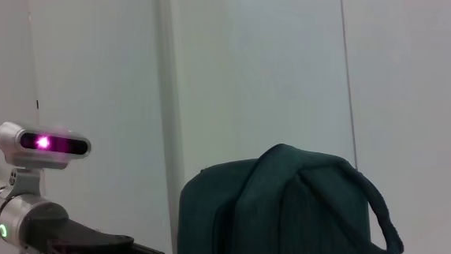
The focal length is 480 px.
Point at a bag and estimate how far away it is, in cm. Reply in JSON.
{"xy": [273, 229], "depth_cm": 37.6}
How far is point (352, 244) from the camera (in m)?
0.405
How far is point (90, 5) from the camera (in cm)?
142.4
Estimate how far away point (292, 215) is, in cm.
38.4
